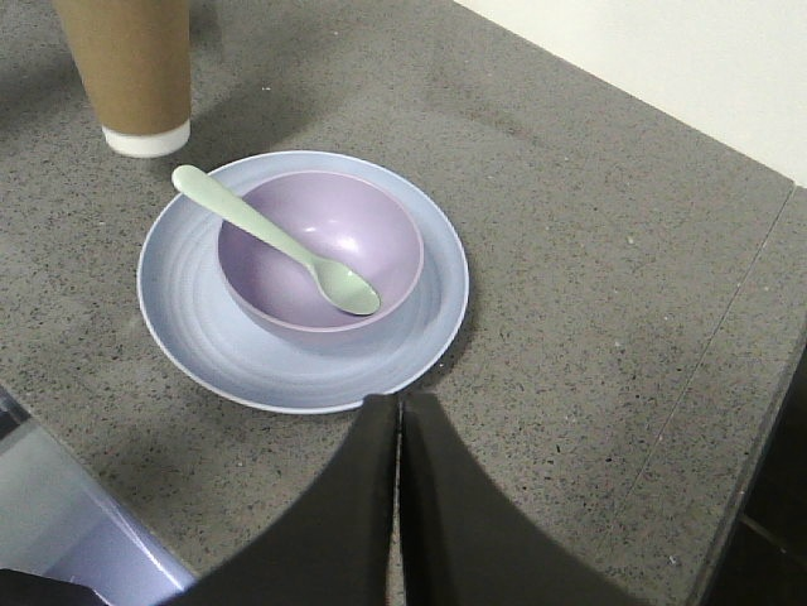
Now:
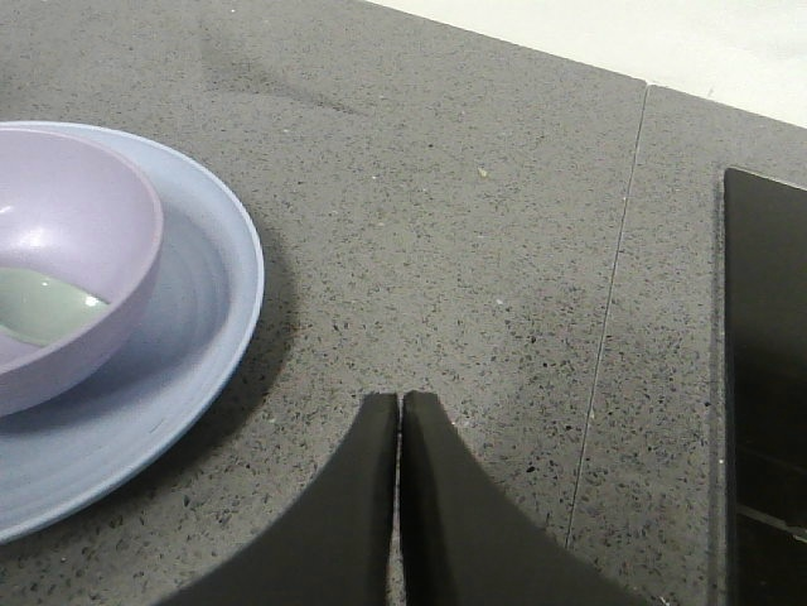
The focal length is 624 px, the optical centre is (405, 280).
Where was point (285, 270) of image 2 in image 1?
[475, 287]
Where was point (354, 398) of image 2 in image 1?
[506, 384]
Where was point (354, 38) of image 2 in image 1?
[555, 100]
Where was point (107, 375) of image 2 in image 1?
[367, 332]
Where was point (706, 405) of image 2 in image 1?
[745, 454]
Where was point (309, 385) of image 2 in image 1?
[479, 368]
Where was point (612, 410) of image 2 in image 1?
[675, 439]
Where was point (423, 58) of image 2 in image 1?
[606, 127]
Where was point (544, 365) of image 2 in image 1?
[636, 396]
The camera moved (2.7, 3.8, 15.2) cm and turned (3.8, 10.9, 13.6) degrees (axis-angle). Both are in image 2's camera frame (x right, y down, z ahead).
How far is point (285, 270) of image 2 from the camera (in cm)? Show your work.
Match in image 1: (475, 287)
Lens distortion: small
Without the rotation = (475, 287) rotated by (-3.8, -10.9, -13.6) degrees = (362, 326)
Disparity in x = 362 - 285 = 77 px
Pixels from centre = 362 - 405 = -43 px
Depth = (focal length × move right - pixels from centre × move ahead) / disparity = (624 × 2.7 - (-43) × 15.2) / 77 = (1684.8 - (-653.6)) / 77 = 2338.4 / 77 = 30.4 cm
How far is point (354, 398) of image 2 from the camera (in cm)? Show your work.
Match in image 1: (506, 384)
Lens distortion: small
Without the rotation = (506, 384) rotated by (-3.8, -10.9, -13.6) degrees = (414, 412)
Disparity in x = 414 - 354 = 60 px
Pixels from centre = 414 - 405 = 9 px
Depth = (focal length × move right - pixels from centre × move ahead) / disparity = (624 × 2.7 - 9 × 15.2) / 60 = (1684.8 - 136.8) / 60 = 1548 / 60 = 25.8 cm
